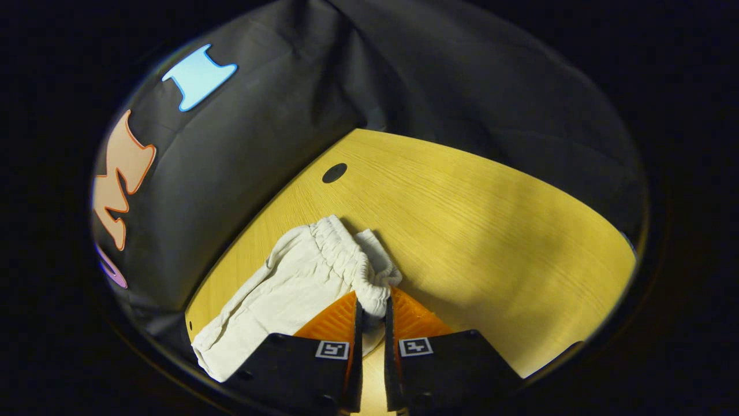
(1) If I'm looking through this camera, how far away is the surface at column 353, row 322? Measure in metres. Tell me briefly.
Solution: The depth of the surface at column 353, row 322 is 0.090 metres.
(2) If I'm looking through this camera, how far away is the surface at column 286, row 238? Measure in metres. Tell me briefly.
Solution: The depth of the surface at column 286, row 238 is 0.223 metres.
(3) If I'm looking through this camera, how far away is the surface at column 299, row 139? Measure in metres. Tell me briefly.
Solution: The depth of the surface at column 299, row 139 is 0.388 metres.
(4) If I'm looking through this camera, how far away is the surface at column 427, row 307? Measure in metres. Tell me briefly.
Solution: The depth of the surface at column 427, row 307 is 0.127 metres.
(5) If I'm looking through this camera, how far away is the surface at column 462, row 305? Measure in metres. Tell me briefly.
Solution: The depth of the surface at column 462, row 305 is 0.114 metres.
